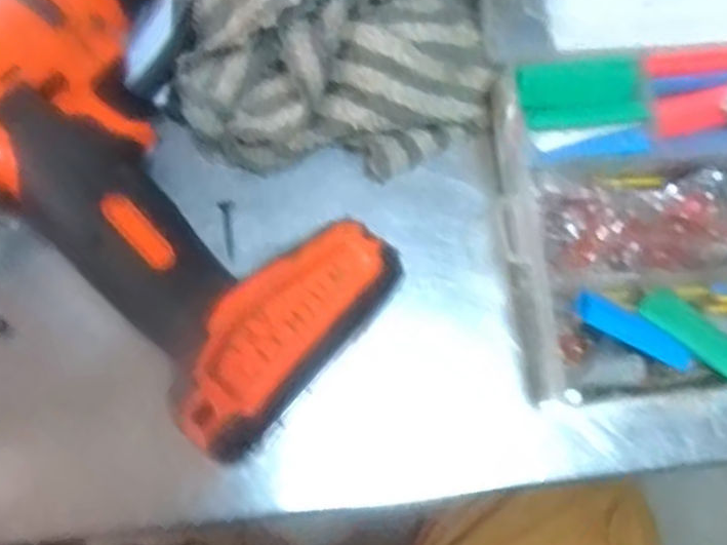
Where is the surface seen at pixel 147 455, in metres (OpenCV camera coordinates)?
(-0.081, 0.068, 0.292)

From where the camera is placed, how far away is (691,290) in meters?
0.315

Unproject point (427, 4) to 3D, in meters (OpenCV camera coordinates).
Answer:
(0.024, -0.107, 0.320)

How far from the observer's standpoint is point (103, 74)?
0.919ft

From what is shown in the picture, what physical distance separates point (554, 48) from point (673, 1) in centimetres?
5.6

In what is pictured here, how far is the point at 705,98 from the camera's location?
303mm

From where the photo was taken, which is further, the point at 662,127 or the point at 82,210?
the point at 662,127

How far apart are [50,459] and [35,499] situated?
0.015 m

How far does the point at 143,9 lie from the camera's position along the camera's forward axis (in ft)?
0.993

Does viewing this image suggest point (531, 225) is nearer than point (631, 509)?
Yes

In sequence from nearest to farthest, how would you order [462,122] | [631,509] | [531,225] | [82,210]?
[82,210], [531,225], [462,122], [631,509]

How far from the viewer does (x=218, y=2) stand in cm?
31.1

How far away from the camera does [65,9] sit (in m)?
0.277

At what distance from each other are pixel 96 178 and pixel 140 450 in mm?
104

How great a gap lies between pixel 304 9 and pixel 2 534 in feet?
0.742

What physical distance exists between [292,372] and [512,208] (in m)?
0.107

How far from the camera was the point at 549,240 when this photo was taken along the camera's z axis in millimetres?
297

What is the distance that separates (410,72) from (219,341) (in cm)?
13.7

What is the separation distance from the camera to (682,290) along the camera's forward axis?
1.033 ft

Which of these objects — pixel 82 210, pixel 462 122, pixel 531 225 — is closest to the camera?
pixel 82 210

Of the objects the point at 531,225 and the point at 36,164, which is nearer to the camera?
the point at 36,164

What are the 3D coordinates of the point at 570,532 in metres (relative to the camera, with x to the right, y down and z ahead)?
(0.124, 0.159, 0.516)

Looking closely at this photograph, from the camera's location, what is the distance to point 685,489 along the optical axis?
3.528 ft
